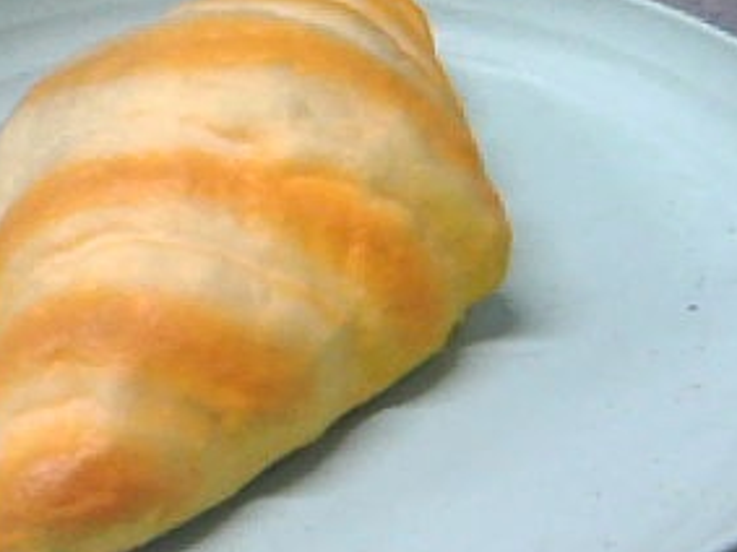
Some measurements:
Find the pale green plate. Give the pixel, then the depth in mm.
(730, 342), 220 millimeters
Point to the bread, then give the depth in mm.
(222, 253), 186 millimeters
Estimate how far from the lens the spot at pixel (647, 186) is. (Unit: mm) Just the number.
262
